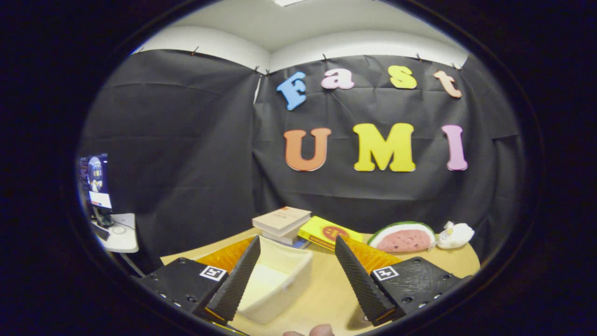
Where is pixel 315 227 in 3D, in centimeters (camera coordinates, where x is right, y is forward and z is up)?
(5.2, 58.5, -27.2)

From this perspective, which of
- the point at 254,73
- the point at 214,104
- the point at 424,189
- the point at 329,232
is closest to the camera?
the point at 329,232

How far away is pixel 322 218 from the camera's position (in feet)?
2.965

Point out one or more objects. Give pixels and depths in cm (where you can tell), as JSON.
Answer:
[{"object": "wooden table", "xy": [326, 289]}, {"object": "white storage box", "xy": [275, 284]}, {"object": "watermelon toy", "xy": [403, 236], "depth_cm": 42.9}]

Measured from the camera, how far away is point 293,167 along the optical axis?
3.328ft

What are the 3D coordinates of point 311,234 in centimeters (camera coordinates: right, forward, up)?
(3.4, 52.8, -28.5)

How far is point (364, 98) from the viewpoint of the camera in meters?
0.793

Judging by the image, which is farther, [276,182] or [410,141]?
[276,182]

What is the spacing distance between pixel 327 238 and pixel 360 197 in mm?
400

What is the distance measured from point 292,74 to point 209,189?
48.01 inches

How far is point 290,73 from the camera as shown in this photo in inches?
41.13

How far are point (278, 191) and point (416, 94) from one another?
1.237 metres

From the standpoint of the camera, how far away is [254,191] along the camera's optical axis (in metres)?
1.126

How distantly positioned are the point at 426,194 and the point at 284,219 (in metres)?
0.796

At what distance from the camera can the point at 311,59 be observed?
3.213 feet

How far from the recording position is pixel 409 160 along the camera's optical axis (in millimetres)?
686

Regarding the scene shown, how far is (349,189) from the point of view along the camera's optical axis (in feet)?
2.769

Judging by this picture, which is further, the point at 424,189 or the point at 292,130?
the point at 292,130
